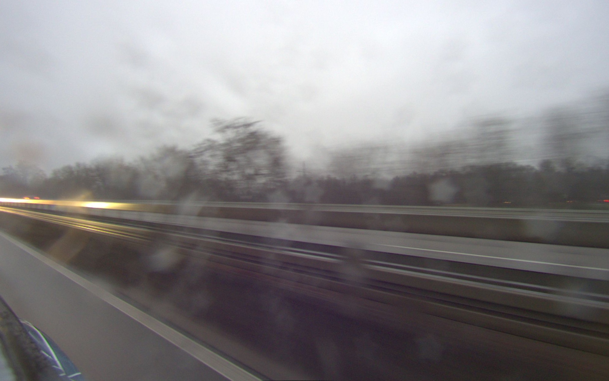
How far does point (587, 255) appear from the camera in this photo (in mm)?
2200

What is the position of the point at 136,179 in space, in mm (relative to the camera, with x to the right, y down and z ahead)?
(-24009, -1441, 46643)

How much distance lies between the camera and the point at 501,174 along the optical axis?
57.7 feet

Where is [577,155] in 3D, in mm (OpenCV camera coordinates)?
(13562, -1593, 15471)

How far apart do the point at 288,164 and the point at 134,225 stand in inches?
794

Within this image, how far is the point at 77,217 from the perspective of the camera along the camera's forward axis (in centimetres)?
1113

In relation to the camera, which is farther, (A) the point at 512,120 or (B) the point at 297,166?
(B) the point at 297,166

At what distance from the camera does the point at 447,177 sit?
62.5 feet

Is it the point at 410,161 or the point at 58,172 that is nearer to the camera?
the point at 410,161

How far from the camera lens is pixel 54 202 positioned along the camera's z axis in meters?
12.1

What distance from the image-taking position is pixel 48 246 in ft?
29.7

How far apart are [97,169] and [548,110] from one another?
206 feet

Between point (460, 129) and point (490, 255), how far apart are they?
1800 centimetres

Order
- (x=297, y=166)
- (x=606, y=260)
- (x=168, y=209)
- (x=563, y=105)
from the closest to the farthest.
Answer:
(x=606, y=260) < (x=563, y=105) < (x=297, y=166) < (x=168, y=209)

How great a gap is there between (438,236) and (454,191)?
17850mm

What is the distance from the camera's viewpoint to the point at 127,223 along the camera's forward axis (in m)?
8.29

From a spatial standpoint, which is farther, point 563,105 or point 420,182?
point 420,182

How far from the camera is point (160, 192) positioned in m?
43.4

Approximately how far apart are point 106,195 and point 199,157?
118 feet

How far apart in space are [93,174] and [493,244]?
219 ft

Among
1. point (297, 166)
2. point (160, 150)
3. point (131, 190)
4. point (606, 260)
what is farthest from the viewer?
point (160, 150)

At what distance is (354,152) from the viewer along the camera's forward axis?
22.8m

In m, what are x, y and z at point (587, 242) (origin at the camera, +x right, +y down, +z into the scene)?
(1.94, 0.34, 2.13)
